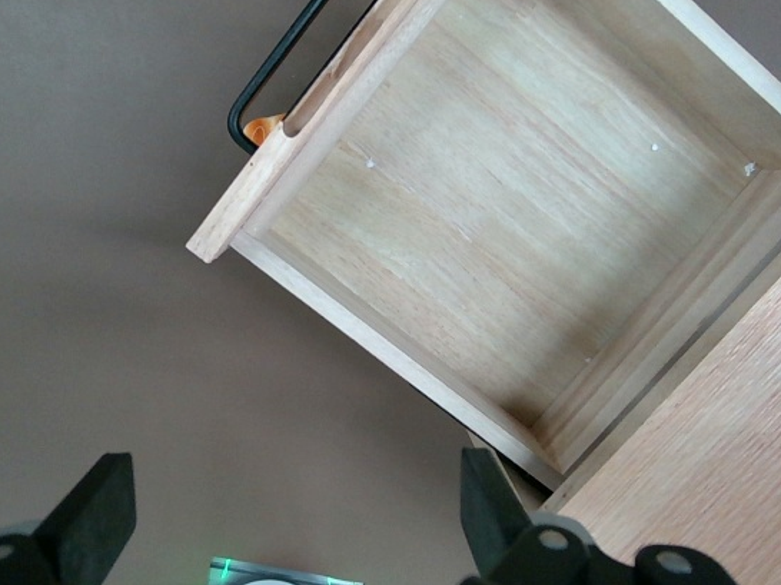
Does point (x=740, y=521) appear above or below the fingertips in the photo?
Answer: Point (x=740, y=521) appears below the fingertips in the photo.
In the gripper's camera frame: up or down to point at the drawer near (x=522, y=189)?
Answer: Up, in its own frame.
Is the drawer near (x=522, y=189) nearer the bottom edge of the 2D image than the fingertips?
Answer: No.
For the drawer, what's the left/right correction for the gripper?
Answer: Something like 6.0 inches to the right.
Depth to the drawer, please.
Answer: It's 16.0 inches away.
